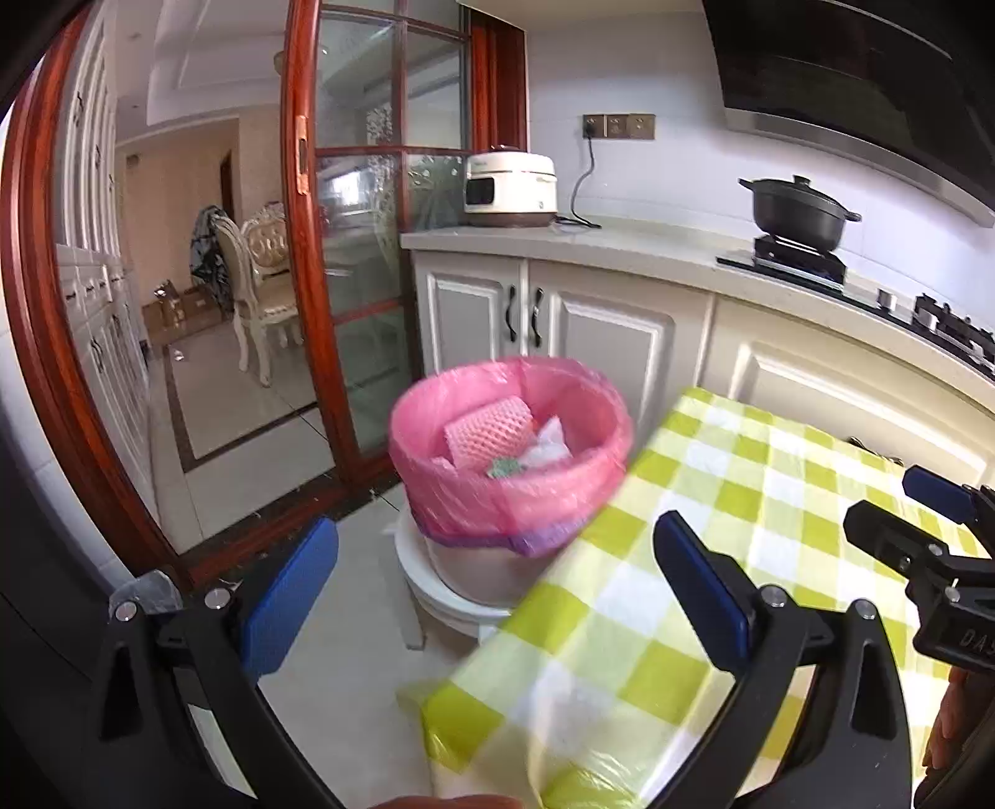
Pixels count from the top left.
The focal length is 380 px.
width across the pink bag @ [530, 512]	219 mm.
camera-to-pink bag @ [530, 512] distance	306 mm.
